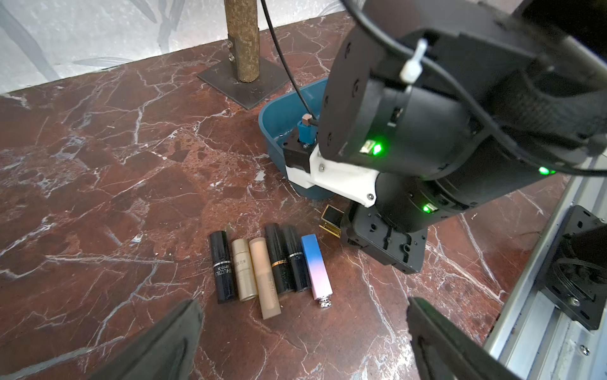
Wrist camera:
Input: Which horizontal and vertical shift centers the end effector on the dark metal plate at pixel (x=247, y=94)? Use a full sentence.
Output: Lining up the fingers on the dark metal plate at pixel (x=247, y=94) means moving them 10.8 centimeters left and 5.3 centimeters up.
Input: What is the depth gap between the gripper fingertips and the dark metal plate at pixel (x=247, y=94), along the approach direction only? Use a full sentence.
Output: Ignoring sideways offset, the dark metal plate at pixel (x=247, y=94) is ahead of the fingertips along the approach axis by 39.4 centimeters.
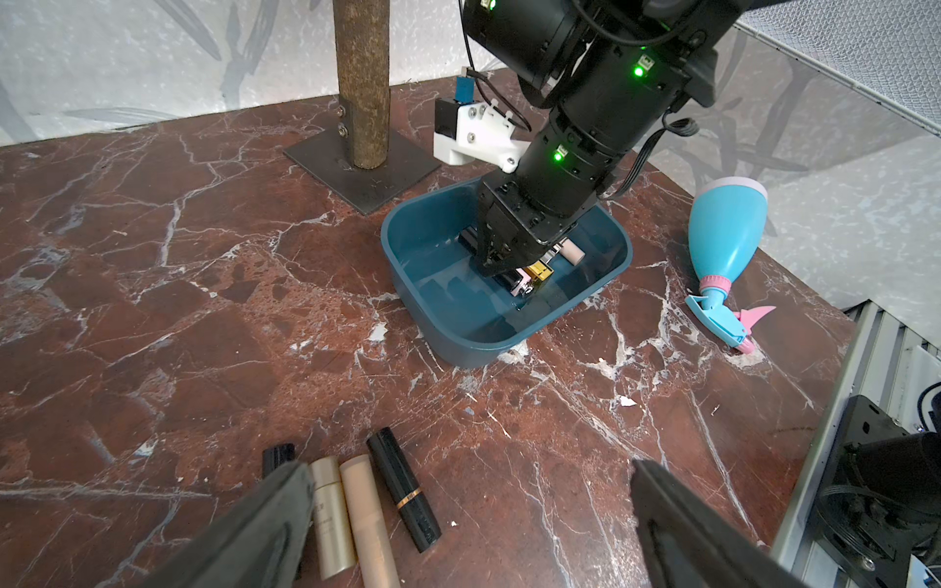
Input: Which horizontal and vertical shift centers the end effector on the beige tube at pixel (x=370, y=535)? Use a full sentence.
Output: Lining up the fingers on the beige tube at pixel (x=370, y=535) means moving them 6.3 centimeters left and 13.9 centimeters down.
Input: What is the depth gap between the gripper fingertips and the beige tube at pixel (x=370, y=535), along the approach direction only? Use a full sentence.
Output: Ignoring sideways offset, the beige tube at pixel (x=370, y=535) is ahead of the fingertips along the approach axis by 6.0 centimeters.
